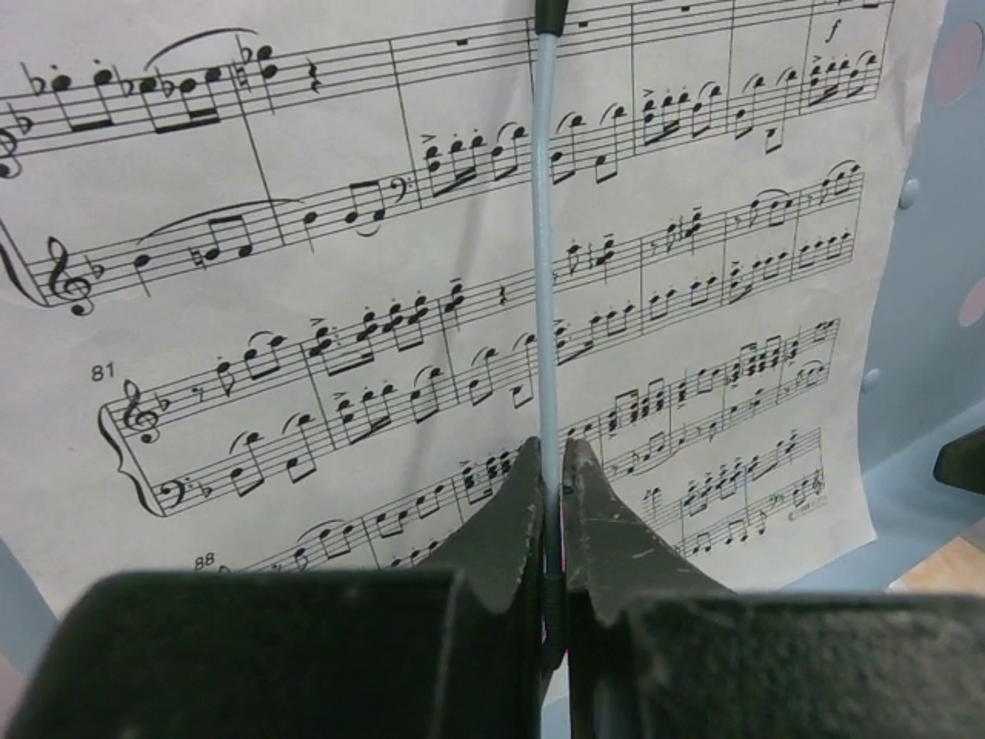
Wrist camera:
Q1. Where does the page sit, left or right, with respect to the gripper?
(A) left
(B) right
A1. A

